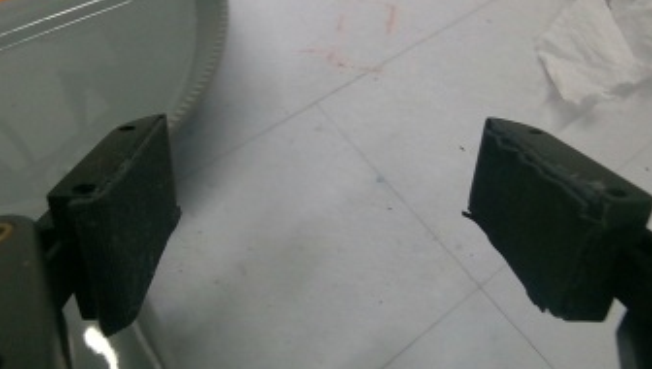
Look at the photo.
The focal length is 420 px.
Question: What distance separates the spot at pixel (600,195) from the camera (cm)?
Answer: 7.5 cm

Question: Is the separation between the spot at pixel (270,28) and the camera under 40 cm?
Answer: yes

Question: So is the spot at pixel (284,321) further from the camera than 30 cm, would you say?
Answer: no

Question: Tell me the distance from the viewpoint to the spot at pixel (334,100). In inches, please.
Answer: 7.0 in

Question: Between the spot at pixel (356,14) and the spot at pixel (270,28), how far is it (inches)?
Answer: 1.6 in

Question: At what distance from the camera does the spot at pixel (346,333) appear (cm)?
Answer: 13.5 cm

